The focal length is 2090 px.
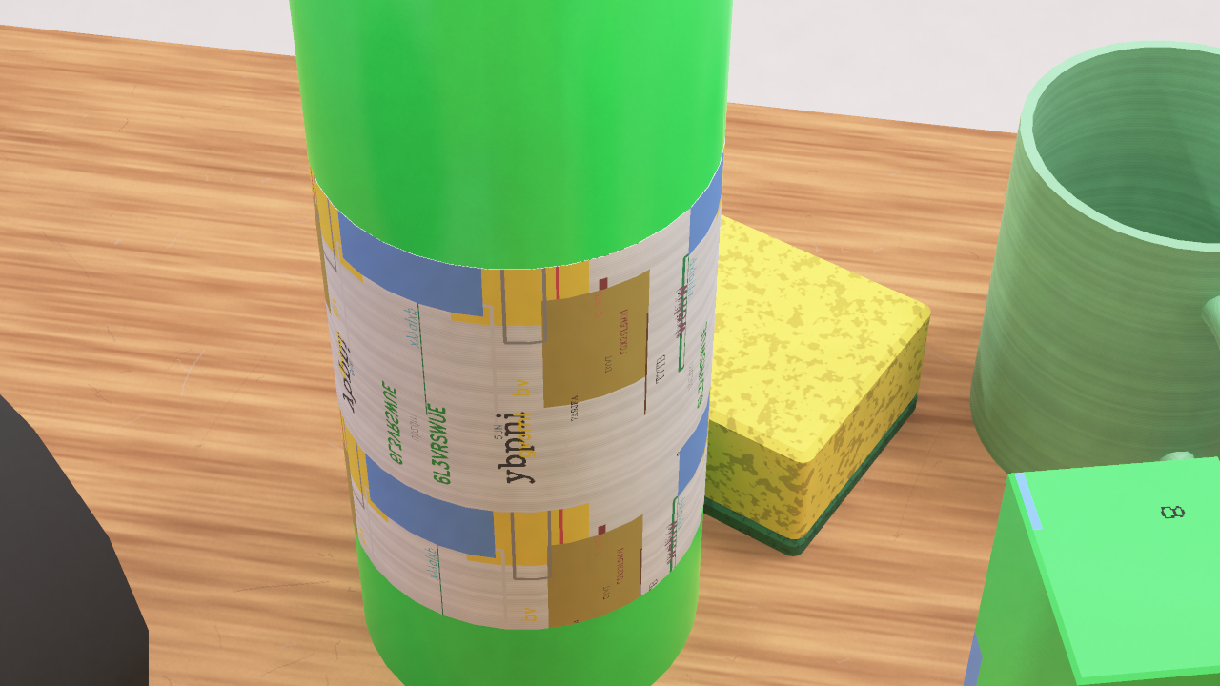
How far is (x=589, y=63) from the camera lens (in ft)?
1.239

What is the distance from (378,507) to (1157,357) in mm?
197

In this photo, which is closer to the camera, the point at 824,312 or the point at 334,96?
the point at 334,96

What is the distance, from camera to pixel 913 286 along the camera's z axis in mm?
633

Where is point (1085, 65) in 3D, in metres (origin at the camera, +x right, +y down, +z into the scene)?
(0.125, -0.073, 0.550)

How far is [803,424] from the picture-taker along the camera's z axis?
21.15 inches

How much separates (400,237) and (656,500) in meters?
0.101

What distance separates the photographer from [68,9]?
89.53 inches

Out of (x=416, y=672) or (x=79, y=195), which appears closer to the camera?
(x=416, y=672)

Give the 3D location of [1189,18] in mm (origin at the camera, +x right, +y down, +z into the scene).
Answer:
(630, -353, 2275)

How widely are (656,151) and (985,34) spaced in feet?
6.281

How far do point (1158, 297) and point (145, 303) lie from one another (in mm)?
296

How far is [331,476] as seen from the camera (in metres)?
0.577

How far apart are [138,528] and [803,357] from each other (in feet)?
0.605

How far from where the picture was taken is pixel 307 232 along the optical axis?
649 millimetres

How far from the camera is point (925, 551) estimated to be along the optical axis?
0.560 m

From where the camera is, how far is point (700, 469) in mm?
496

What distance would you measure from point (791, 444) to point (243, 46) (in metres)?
1.785

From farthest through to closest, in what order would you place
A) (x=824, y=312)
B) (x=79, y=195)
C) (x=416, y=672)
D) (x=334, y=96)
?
(x=79, y=195) → (x=824, y=312) → (x=416, y=672) → (x=334, y=96)

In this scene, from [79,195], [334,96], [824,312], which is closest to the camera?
[334,96]

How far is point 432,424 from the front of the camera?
0.446m

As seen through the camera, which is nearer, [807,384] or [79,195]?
[807,384]

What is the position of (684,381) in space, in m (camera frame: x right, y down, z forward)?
(0.016, 0.008, 0.460)
